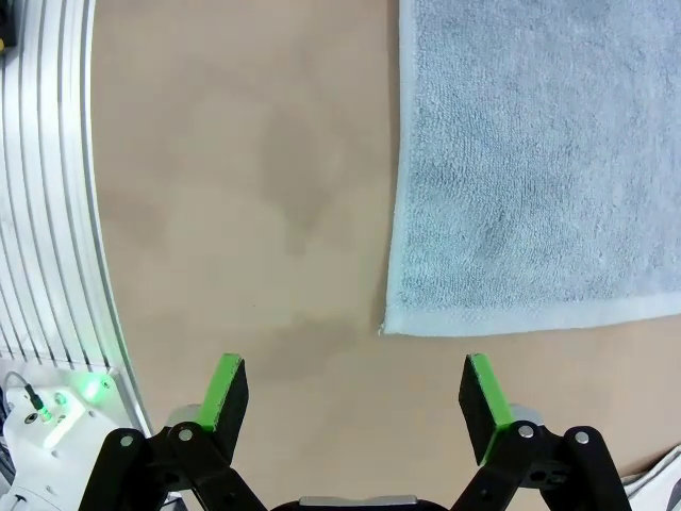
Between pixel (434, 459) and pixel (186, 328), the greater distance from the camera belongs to pixel (434, 459).
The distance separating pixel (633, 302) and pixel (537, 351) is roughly 3.1 inches.
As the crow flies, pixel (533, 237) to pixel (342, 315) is 4.3 inches.
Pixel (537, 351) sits 8.3 inches from the camera.
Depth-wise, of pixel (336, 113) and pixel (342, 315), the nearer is pixel (336, 113).
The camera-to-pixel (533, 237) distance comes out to 7.3 inches.
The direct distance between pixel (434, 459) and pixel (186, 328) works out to 7.3 inches.
